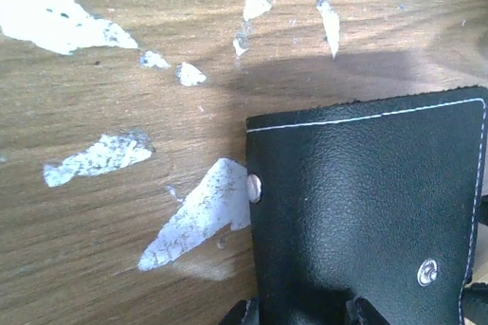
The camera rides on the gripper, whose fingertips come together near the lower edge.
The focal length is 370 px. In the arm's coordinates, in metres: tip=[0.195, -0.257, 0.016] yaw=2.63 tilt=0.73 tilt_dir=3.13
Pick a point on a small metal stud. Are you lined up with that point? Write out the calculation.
Small metal stud: pixel (254, 183)
Where the gripper would land, going straight down: (300, 322)
Offset right in the picture ≈ -0.012 m
Offset up in the picture ≈ 0.037 m
Picture right, in the arm's axes = (cos(yaw), sin(yaw)) = (cos(2.63), sin(2.63)) = (-0.872, 0.490)
Picture up, in the arm's axes = (-sin(yaw), cos(yaw)) = (-0.490, -0.872)
Move = offset right · picture right + offset up · picture up = -0.012 · (-0.872, 0.490) + 0.037 · (-0.490, -0.872) = (-0.008, -0.038) m
New position = tip + move = (0.195, -0.257) + (-0.008, -0.038) = (0.187, -0.295) m
Length of the move = √((-0.008)² + (-0.038)²) = 0.039 m
Lined up (within 0.02 m)? 0.039 ≥ 0.02, so no
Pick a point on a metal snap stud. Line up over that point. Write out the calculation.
Metal snap stud: pixel (428, 270)
Where the gripper would land, going straight down: (300, 322)
Offset right in the picture ≈ 0.041 m
Offset up in the picture ≈ 0.007 m
Picture right, in the arm's axes = (cos(yaw), sin(yaw)) = (cos(2.63), sin(2.63)) = (-0.872, 0.490)
Picture up, in the arm's axes = (-sin(yaw), cos(yaw)) = (-0.490, -0.872)
Move = offset right · picture right + offset up · picture up = 0.041 · (-0.872, 0.490) + 0.007 · (-0.490, -0.872) = (-0.039, 0.014) m
New position = tip + move = (0.195, -0.257) + (-0.039, 0.014) = (0.156, -0.243) m
Length of the move = √((-0.039)² + 0.014²) = 0.041 m
Lined up before the move (within 0.02 m)? 0.041 ≥ 0.02, so no
